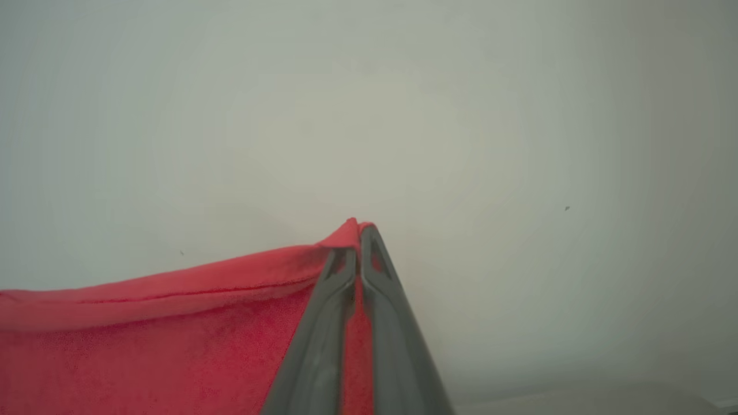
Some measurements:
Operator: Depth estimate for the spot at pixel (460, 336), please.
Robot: It's roughly 38.3 centimeters from the lens.
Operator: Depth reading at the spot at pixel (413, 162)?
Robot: Somewhere near 34.1 centimeters.
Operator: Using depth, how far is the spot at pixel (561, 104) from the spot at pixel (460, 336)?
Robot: Straight line: 30.7 centimeters.
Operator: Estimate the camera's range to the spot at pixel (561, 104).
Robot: Somewhere near 30.3 centimeters.
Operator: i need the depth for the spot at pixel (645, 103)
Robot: 28.7 centimeters, roughly.
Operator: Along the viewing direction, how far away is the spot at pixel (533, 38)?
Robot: Looks like 29.3 centimeters.
